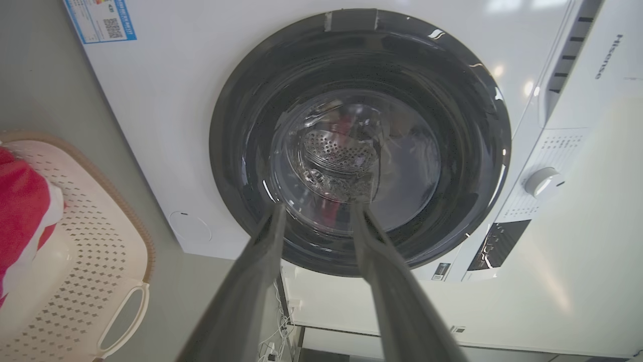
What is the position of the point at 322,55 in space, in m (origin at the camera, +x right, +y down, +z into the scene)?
(0.005, -0.156, 0.325)

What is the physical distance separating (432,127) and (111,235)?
0.56 m

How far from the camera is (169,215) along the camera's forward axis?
1.953ft

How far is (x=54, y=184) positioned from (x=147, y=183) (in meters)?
0.25

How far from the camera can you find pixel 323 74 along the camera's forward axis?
34.6cm

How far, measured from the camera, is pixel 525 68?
31.1cm

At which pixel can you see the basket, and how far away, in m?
(95, 242), 0.414 m

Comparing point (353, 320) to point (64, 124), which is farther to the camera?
point (353, 320)

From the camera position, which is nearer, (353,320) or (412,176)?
(412,176)

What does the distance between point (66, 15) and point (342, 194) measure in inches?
22.31

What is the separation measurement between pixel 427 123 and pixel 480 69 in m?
0.10

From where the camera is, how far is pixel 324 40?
31.2 cm

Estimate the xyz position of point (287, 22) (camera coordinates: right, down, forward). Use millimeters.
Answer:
(-42, -199, 323)

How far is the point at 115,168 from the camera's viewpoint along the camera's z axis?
49.2 centimetres

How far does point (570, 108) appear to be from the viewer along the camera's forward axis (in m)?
0.33

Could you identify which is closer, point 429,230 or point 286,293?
point 429,230

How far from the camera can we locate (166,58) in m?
0.38

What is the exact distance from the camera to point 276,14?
322 mm
